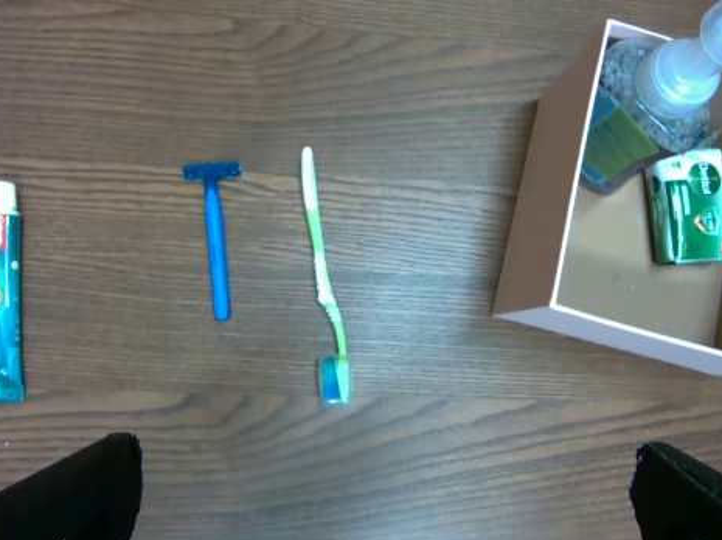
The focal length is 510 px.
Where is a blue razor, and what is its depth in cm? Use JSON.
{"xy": [210, 173], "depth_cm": 36.4}
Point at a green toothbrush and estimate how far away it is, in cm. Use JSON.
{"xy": [334, 365], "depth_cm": 35.3}
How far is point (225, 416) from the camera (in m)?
0.351
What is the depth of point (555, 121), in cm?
35.0
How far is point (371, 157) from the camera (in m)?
0.388
